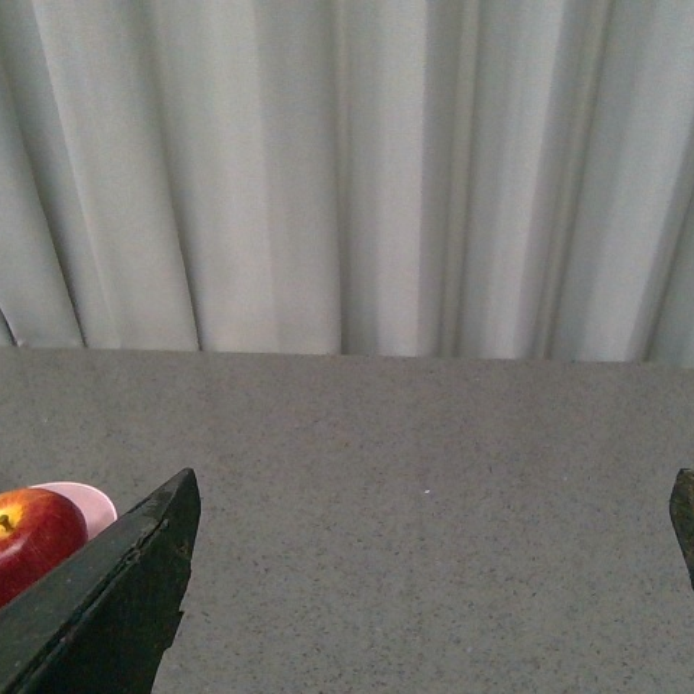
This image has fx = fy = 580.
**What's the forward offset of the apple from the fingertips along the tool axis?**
0.171 meters.

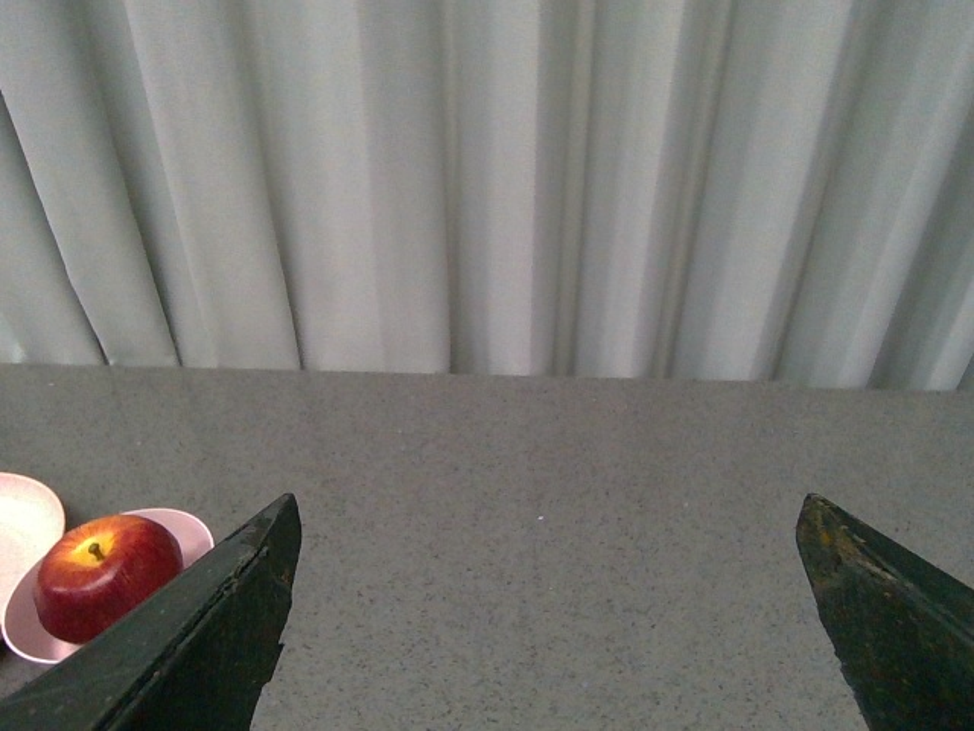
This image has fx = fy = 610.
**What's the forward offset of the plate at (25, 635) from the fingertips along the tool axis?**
0.167 meters.

